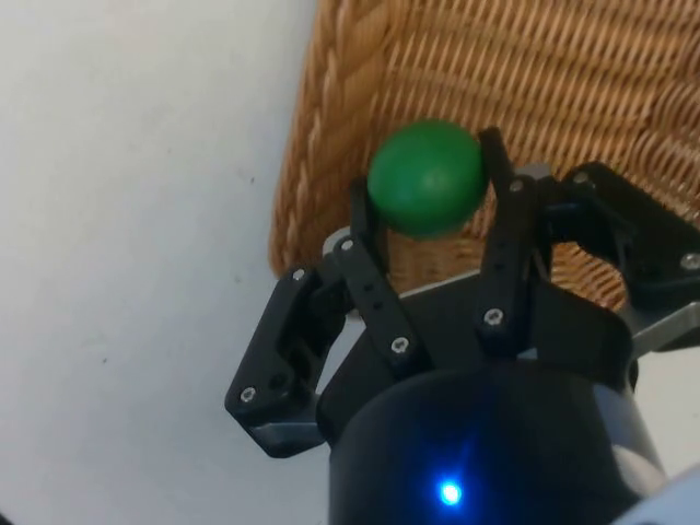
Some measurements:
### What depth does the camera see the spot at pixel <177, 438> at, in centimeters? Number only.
47.4

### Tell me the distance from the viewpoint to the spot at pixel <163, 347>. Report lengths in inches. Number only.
16.7

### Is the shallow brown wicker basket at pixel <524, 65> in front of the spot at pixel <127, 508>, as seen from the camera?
yep

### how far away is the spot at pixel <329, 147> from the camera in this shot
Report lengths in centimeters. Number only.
28.7

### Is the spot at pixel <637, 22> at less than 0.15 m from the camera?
nope

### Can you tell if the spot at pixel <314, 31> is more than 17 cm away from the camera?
yep

